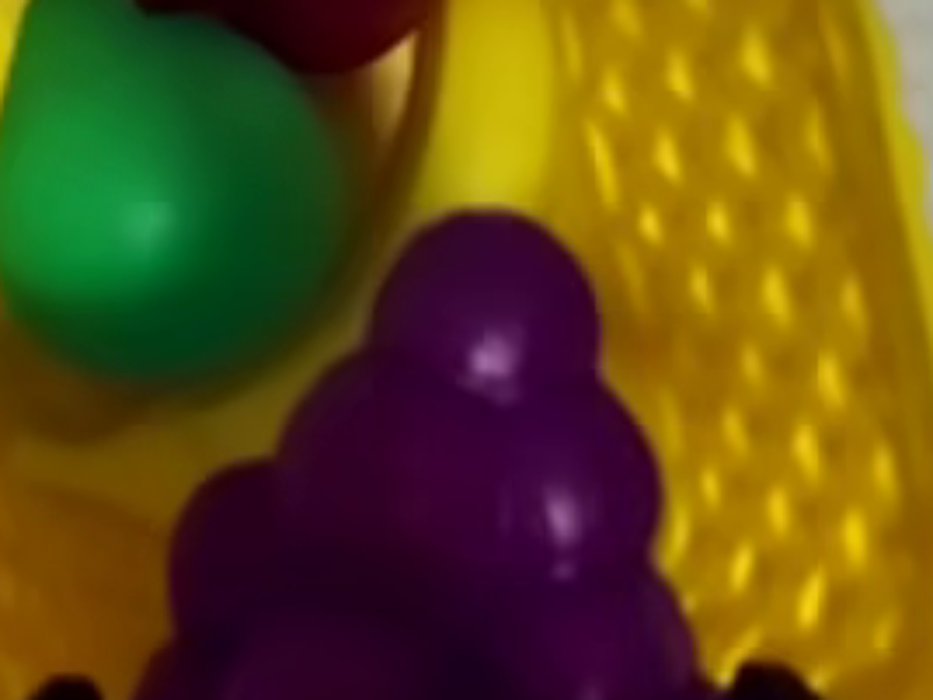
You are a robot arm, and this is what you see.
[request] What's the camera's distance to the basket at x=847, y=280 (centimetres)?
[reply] About 22 cm.
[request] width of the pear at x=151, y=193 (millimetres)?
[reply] My estimate is 66 mm.
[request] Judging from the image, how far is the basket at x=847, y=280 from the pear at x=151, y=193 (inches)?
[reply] Just about 5 in.
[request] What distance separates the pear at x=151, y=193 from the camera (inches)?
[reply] Roughly 8 in.
